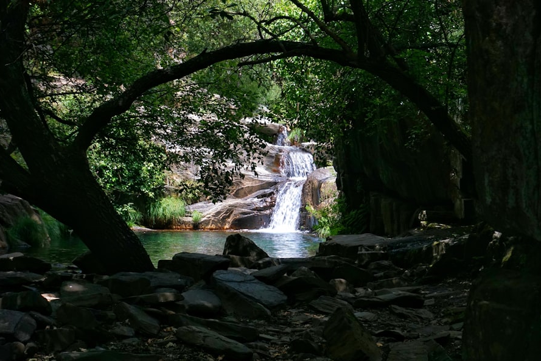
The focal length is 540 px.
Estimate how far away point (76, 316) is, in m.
4.535
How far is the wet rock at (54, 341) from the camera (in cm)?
413.3
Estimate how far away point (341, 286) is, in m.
7.824
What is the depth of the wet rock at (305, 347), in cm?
461.3
